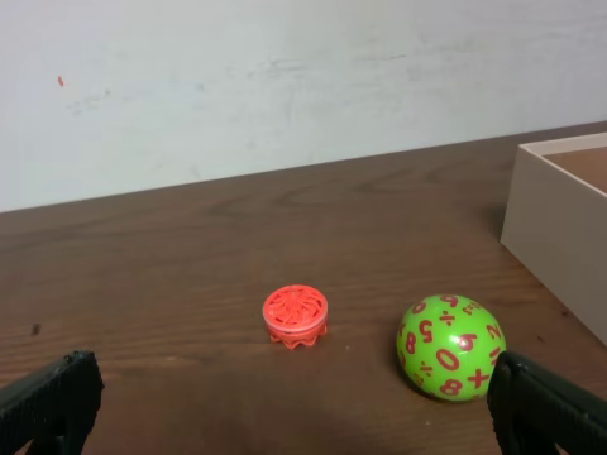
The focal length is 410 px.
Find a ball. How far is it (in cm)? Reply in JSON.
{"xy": [452, 341], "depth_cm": 23.4}
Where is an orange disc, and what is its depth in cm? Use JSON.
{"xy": [294, 309], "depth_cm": 32.1}
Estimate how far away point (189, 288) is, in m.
0.40
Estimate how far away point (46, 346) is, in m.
0.35
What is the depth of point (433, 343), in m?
0.24
